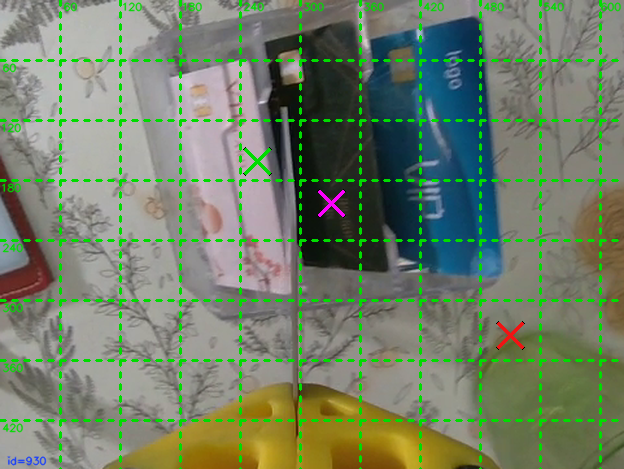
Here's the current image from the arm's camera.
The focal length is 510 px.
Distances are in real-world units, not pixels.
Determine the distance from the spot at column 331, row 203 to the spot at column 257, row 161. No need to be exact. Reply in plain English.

The distance from the spot at column 331, row 203 to the spot at column 257, row 161 is 3 centimeters.

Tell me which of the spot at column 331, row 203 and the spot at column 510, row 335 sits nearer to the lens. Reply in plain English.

Comparing the spot at column 331, row 203 with the spot at column 510, row 335, the nearer to the camera is the spot at column 331, row 203.

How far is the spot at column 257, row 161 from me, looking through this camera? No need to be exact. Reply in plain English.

The z-distance from the camera to the spot at column 257, row 161 is 18 centimeters.

